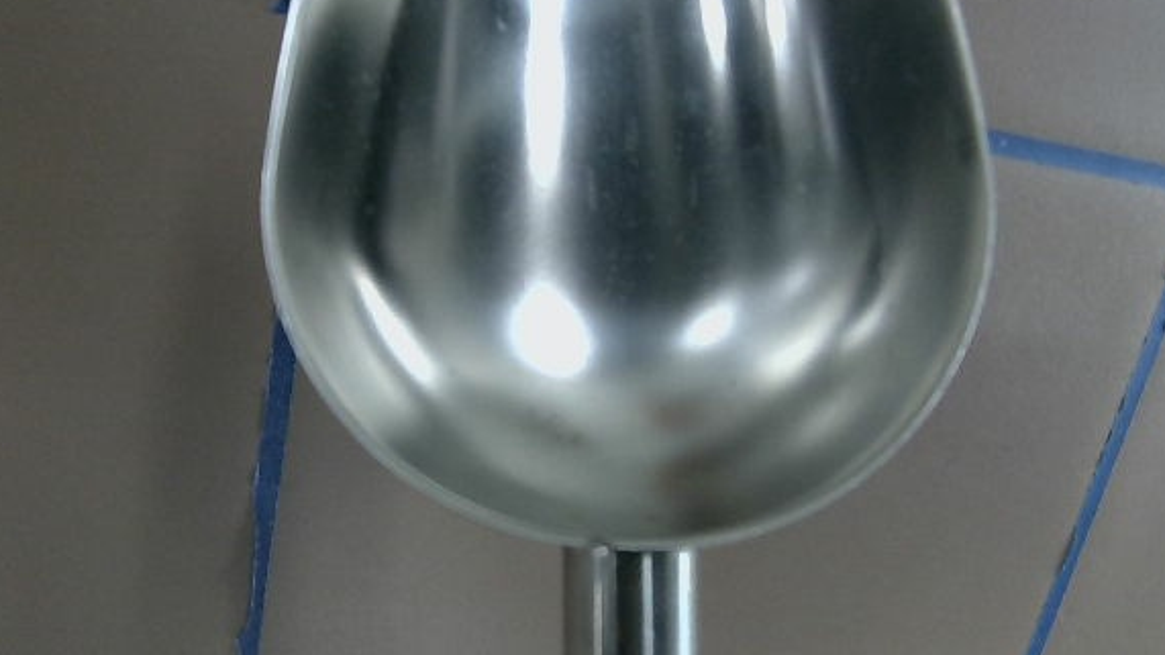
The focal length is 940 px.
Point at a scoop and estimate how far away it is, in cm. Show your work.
Position in the image: (621, 162)
Endpoints: (294, 344), (966, 344)
Apparent size = 966 − 294 = 672 px
True size ≈ 9.5 cm
Distance = focal length × true size / apparent size = 940 × 9.5 / 672 = 13.3 cm
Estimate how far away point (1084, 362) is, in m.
0.45
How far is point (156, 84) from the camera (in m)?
0.32
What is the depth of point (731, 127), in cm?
14.4
